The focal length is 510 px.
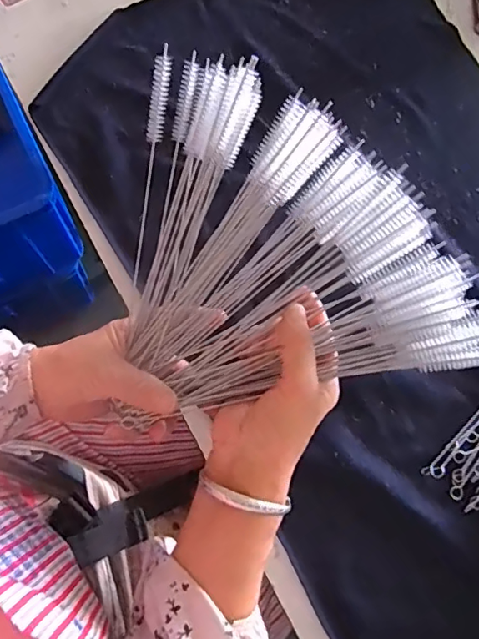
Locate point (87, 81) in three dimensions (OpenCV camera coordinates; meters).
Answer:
(-0.160, -0.250, 0.505)

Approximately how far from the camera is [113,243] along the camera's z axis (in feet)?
1.589

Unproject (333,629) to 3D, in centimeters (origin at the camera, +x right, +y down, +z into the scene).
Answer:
(7.2, 24.1, 42.2)

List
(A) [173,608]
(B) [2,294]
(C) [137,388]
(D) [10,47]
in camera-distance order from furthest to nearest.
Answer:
(B) [2,294], (D) [10,47], (C) [137,388], (A) [173,608]

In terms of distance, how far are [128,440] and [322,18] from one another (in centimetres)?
51.1

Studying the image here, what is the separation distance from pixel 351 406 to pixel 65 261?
1.973 feet

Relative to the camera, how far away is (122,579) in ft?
1.322

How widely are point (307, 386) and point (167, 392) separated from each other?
0.095 m

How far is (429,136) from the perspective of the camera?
54.0 cm

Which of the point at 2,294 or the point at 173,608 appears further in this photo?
the point at 2,294

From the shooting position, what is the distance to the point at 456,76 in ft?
1.850

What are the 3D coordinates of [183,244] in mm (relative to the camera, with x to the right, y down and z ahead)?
(-40, -54, 351)

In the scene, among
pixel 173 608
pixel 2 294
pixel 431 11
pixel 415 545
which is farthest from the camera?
pixel 2 294

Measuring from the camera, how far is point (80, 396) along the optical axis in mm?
357

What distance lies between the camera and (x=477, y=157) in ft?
1.769

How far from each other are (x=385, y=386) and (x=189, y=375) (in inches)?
7.75

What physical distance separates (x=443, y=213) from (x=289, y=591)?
37.6cm

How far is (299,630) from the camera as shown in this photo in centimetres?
41.6

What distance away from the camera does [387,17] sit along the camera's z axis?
576mm

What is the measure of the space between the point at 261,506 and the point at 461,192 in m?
0.385

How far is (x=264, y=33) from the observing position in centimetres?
54.6

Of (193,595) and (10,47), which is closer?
(193,595)

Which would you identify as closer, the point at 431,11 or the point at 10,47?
the point at 10,47
